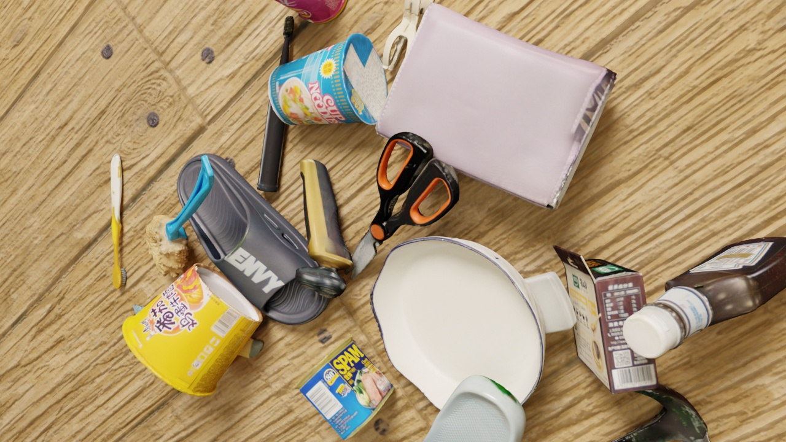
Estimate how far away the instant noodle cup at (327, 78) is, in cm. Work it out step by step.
Edge pixels: (268, 79), (386, 79)
Real size parallel to the image plane: about 13.3 cm
Size in the image = 386 - 268 = 118 px
Focal length: about 560 px
Depth = focal length * real size / size in the image = 560 * 13.3 / 118 = 63.1 cm
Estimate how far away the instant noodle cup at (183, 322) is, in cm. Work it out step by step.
Edge pixels: (235, 288), (152, 373)
Real size parallel to the image plane: about 14.6 cm
Size in the image = sqrt((235 - 152)^2 + (373 - 288)^2) = 119 px
Depth = focal length * real size / size in the image = 560 * 14.6 / 119 = 68.7 cm
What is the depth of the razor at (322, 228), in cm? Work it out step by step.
Edge pixels: (323, 164), (320, 294)
Real size parallel to the image plane: about 15.3 cm
Size in the image = sqrt((323 - 320)^2 + (294 - 164)^2) = 130 px
Depth = focal length * real size / size in the image = 560 * 15.3 / 130 = 65.9 cm
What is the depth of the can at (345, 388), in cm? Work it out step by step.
Edge pixels: (320, 361), (371, 419)
Real size parallel to the image plane: about 8.8 cm
Size in the image = sqrt((371 - 320)^2 + (419 - 361)^2) = 77 px
Depth = focal length * real size / size in the image = 560 * 8.8 / 77 = 64.0 cm
